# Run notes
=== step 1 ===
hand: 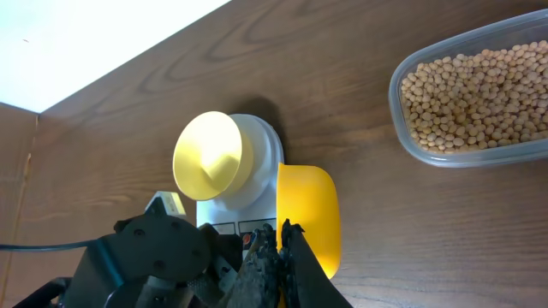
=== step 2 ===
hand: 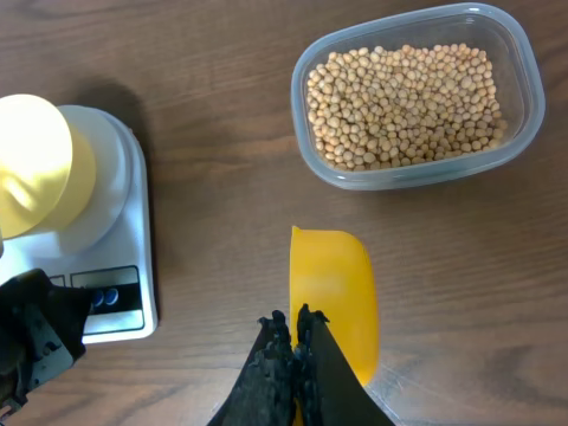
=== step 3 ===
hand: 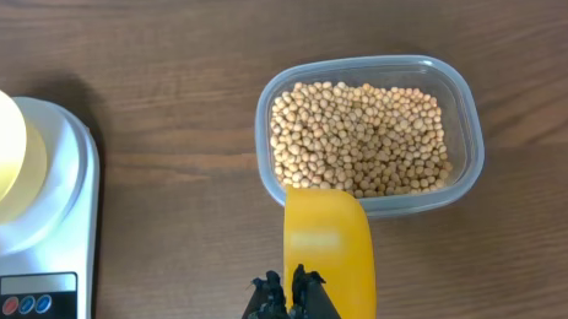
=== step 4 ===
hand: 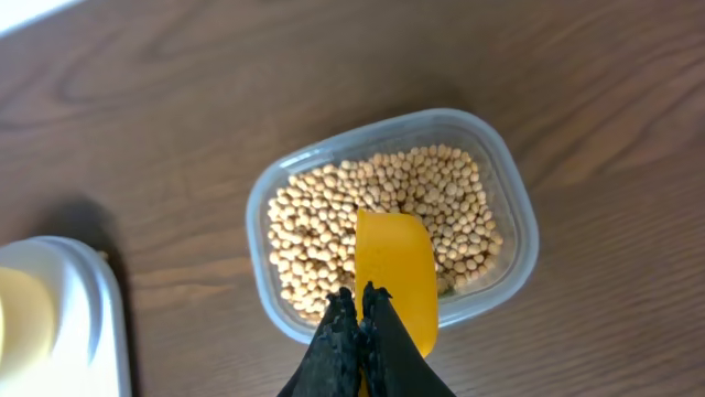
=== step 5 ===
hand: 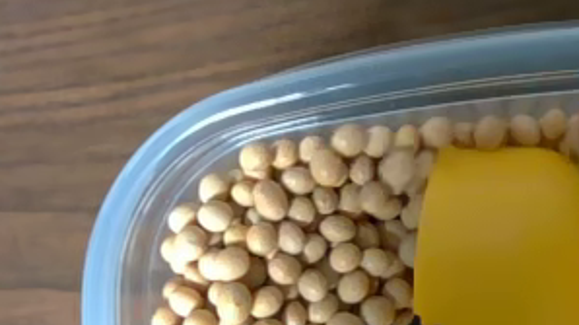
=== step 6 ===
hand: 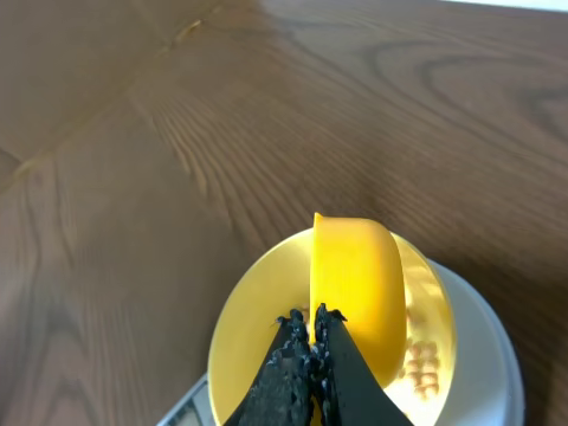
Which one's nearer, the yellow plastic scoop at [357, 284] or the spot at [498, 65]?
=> yellow plastic scoop at [357, 284]
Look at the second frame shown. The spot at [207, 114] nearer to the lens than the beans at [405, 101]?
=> No
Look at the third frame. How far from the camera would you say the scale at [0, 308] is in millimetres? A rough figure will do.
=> 314
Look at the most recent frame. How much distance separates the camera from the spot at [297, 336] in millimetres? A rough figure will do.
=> 82
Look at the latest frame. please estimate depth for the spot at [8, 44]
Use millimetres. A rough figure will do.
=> 686
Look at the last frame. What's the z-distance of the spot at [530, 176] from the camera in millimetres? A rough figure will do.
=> 254
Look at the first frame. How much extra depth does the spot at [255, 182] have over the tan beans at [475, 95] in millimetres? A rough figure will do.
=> 107
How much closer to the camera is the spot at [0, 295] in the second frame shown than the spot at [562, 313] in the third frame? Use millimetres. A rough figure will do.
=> 77
